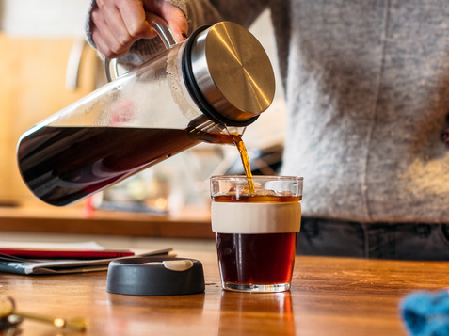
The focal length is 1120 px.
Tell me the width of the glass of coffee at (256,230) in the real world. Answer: 75 millimetres
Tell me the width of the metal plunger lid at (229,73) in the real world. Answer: 91 millimetres
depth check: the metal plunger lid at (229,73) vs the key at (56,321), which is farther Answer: The metal plunger lid
